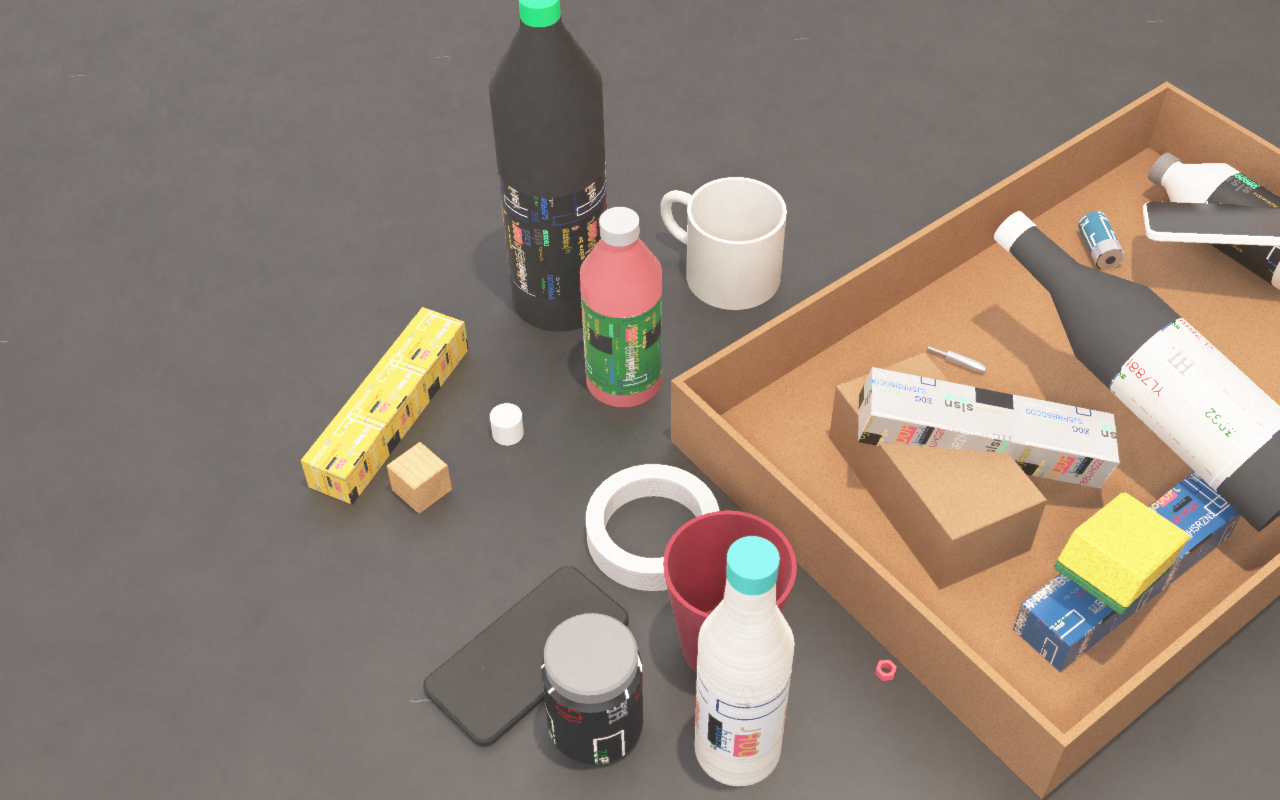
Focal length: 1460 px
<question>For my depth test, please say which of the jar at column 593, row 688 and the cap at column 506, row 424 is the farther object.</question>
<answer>cap</answer>
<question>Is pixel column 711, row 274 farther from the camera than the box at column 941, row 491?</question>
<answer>Yes.</answer>
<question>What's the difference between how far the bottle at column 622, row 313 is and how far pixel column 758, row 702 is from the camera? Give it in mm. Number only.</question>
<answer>223</answer>
